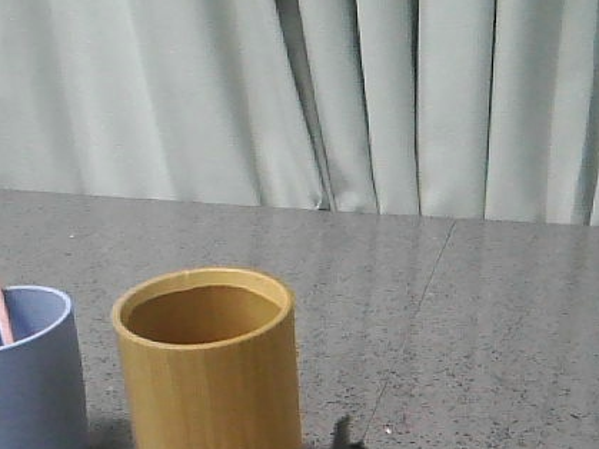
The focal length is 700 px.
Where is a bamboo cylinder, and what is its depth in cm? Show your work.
Pixel: (238, 385)
Opposite edges: (135, 435), (298, 405)
Apparent size = sqrt((298 - 135)^2 + (435 - 405)^2) = 166 px
Physical size ≈ 7.5 cm
Depth = focal length * physical size / apparent size = 700 * 7.5 / 166 = 31.6 cm
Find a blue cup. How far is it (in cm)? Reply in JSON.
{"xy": [12, 401], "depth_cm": 35.3}
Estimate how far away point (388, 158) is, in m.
0.779
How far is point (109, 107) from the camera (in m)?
0.867
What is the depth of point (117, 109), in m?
0.864
